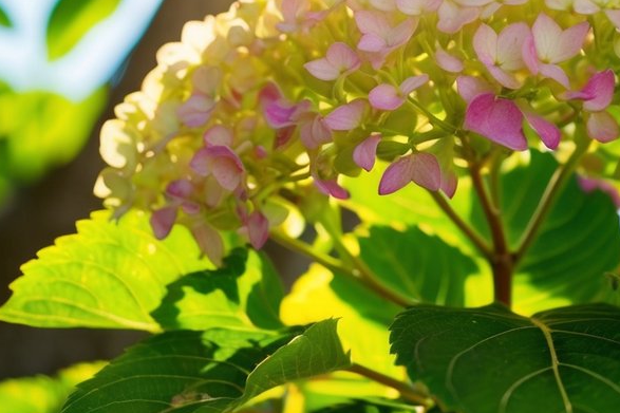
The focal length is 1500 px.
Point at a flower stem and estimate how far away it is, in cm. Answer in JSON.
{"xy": [499, 239], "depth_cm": 39.7}
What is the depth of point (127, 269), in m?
0.403
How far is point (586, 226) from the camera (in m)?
0.438
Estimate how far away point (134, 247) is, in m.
0.406
